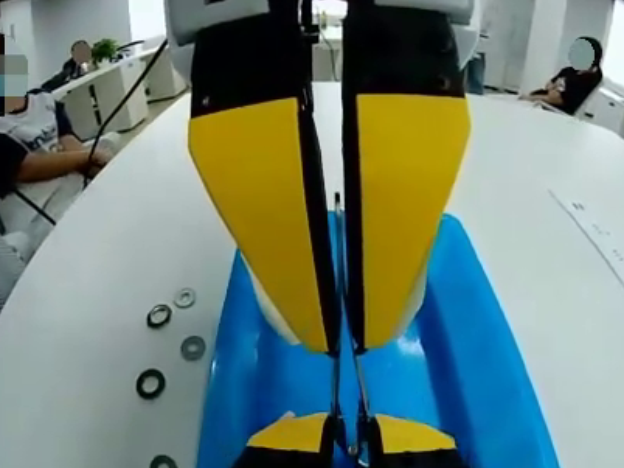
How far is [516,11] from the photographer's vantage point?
9.746 feet

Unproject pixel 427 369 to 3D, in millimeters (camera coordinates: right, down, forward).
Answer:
(60, 71, 155)

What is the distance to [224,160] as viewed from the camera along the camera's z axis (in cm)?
5.7

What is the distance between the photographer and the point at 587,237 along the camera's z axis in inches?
9.63

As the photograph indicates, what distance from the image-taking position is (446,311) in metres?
0.17

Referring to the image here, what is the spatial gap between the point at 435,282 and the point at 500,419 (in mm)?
101

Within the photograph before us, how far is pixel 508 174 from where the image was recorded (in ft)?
1.10

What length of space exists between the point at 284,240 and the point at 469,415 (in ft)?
0.44

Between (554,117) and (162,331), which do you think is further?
(554,117)

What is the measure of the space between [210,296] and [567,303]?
10.04 inches

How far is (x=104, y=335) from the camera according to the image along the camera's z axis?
7.13 inches

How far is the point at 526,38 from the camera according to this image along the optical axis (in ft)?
10.36

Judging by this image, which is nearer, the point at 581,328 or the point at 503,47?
the point at 581,328

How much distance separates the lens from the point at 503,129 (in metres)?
0.47

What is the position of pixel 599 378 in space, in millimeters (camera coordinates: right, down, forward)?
(181, 88, 132)

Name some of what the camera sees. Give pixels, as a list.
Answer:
- tweezers [362, 394]

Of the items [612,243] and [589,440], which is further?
[612,243]

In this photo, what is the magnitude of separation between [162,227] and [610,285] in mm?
398
